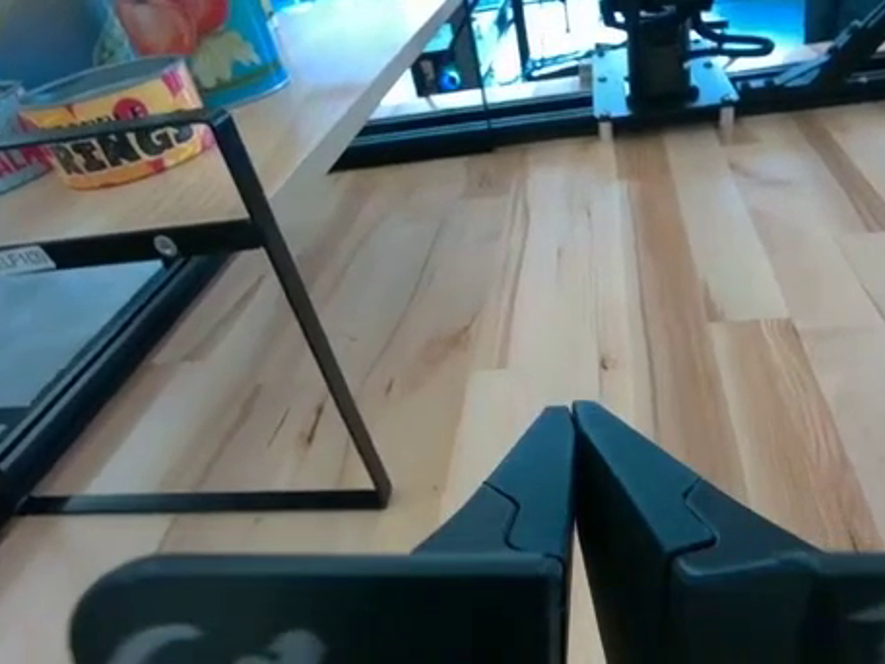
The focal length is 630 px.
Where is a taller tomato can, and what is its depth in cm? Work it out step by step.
Location: (189, 6)
Edges: (134, 44), (262, 10)
Size in the image = √((262 − 134)² + (44 − 10)²) = 132 px
Real size ≈ 5.9 cm
Depth = focal length × real size / size in the image = 630 × 5.9 / 132 = 28.2 cm
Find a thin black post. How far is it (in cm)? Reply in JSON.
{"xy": [228, 138], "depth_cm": 18.4}
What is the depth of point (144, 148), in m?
0.238
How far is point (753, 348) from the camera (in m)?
0.324
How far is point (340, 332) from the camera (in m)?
0.395
